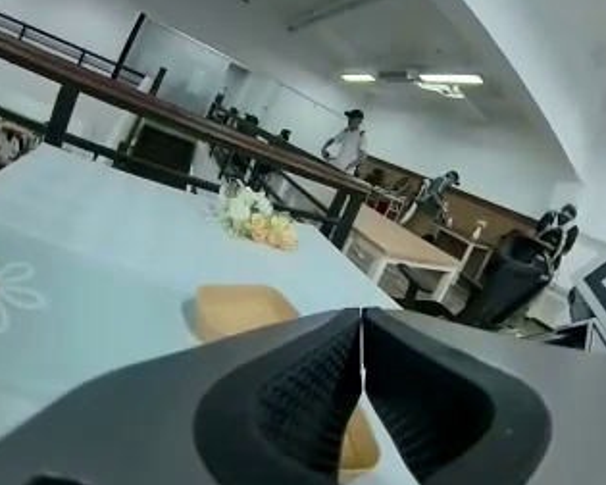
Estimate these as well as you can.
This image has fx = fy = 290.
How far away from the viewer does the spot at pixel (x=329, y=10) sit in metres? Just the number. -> 3.78
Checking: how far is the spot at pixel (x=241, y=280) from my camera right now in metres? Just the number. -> 0.64
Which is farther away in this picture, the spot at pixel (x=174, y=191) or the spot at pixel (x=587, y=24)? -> spot at pixel (x=587, y=24)
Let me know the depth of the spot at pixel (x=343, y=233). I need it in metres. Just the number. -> 1.48
